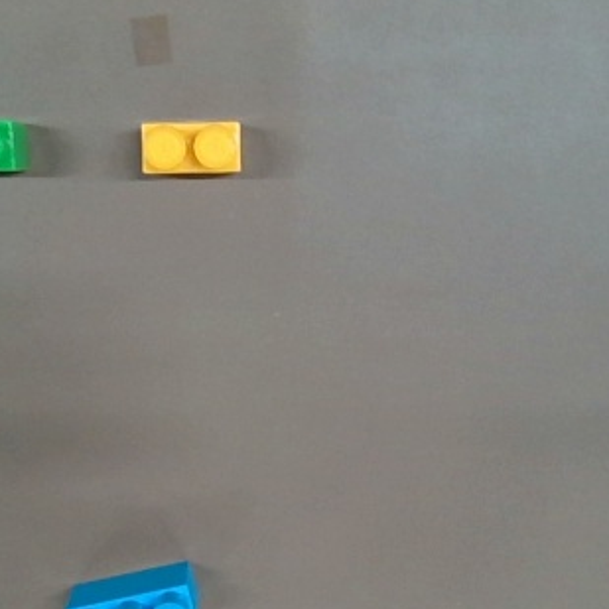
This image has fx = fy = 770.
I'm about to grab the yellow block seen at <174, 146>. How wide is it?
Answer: 3.2 centimeters
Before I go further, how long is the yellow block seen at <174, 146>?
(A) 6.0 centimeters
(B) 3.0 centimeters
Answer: (A)
